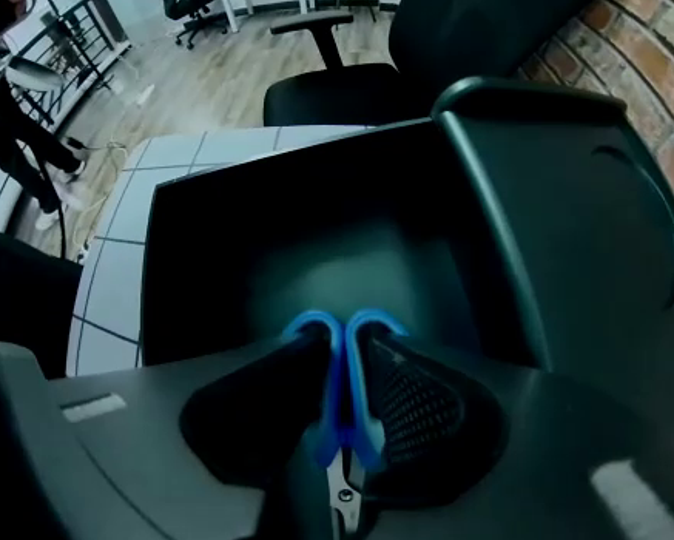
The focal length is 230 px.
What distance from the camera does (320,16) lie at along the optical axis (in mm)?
390

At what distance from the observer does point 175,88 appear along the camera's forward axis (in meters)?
1.229

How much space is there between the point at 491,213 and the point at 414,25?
0.684 meters

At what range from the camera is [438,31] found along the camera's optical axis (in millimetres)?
321

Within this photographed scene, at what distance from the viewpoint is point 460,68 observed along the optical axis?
32.7 centimetres

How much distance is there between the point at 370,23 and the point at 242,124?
1591 mm

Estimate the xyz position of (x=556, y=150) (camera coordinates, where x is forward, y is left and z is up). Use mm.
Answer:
(63, -89, 43)

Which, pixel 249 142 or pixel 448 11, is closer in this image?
pixel 249 142

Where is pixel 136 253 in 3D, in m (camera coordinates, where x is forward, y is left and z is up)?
(0.141, 0.146, 0.005)

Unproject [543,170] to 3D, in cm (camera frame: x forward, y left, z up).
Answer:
(6.1, -7.6, 3.2)

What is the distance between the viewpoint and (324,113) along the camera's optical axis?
1.680 ft

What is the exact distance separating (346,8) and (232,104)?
1.776 metres

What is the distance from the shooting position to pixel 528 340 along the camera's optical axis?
0.054 meters

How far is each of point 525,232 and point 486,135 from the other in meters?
0.039

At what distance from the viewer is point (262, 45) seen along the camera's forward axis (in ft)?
4.261

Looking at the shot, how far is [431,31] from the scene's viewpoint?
1.105 ft

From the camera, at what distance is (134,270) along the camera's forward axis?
139mm

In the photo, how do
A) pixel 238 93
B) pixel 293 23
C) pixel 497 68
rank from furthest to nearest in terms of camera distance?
pixel 238 93 > pixel 293 23 > pixel 497 68

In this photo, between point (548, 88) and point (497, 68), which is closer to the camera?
point (548, 88)

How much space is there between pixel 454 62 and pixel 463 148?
512mm

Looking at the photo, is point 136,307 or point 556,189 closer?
point 556,189

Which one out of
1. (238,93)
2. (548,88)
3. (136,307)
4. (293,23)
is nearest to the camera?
(548,88)

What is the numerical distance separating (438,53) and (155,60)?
2.801 m
